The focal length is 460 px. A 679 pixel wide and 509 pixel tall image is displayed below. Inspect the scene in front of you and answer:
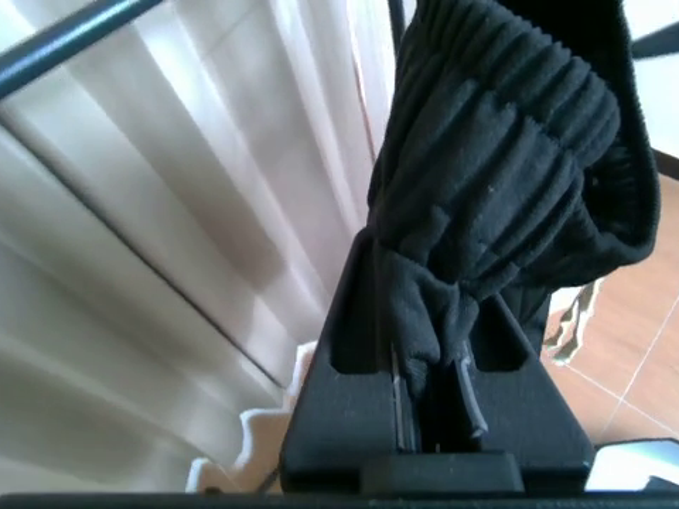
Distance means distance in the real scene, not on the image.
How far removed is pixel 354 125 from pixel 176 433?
0.83 meters

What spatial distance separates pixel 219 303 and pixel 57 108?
19.96 inches

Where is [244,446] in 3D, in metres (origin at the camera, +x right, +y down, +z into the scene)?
(-0.275, 0.559, 1.369)

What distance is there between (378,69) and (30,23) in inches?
26.36

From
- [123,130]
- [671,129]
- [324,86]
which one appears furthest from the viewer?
[671,129]

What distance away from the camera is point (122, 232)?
75.9 cm

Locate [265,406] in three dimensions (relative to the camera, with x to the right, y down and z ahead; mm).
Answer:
(-213, 444, 1370)

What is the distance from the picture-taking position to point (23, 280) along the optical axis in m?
0.70

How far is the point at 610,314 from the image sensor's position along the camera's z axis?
1344mm

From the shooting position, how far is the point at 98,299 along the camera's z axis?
808 mm

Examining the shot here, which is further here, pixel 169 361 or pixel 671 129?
pixel 671 129

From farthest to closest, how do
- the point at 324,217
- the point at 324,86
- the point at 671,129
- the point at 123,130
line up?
the point at 671,129, the point at 324,217, the point at 324,86, the point at 123,130

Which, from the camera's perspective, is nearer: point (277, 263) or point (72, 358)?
point (72, 358)

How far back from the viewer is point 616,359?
1268 mm

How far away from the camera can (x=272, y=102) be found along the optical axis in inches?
34.25

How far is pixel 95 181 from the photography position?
692mm

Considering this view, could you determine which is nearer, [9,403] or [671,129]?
[9,403]

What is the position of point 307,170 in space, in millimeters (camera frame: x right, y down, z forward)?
(-68, -187, 1037)

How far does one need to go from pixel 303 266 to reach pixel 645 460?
0.89 m

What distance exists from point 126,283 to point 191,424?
482 millimetres

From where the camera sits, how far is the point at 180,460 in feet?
4.06

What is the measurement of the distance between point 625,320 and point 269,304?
1046 mm

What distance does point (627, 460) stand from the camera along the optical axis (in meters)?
0.91
